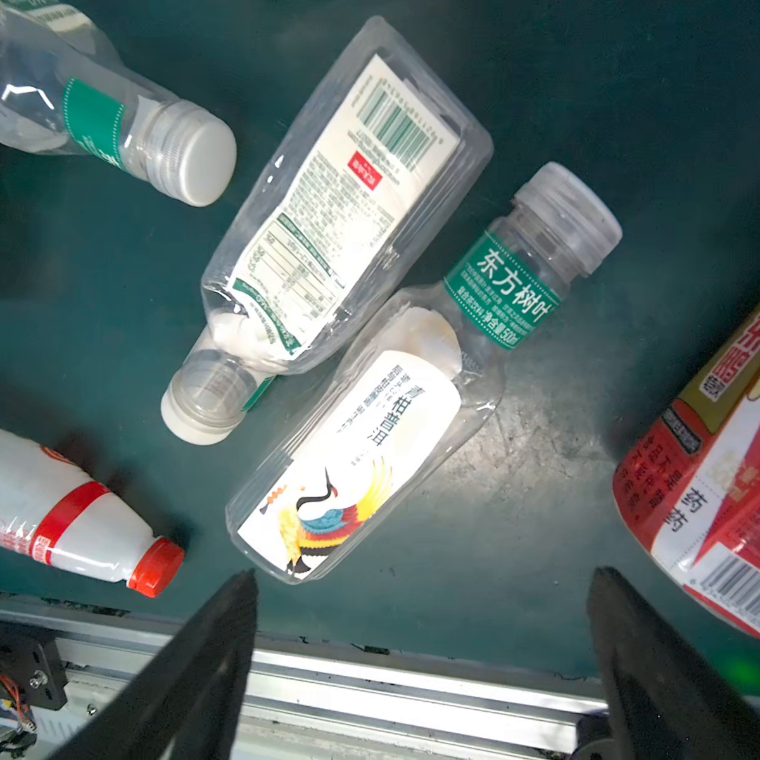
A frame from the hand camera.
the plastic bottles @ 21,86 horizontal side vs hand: left
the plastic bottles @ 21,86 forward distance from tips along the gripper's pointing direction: 147 mm
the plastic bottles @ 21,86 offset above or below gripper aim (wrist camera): 99 mm up
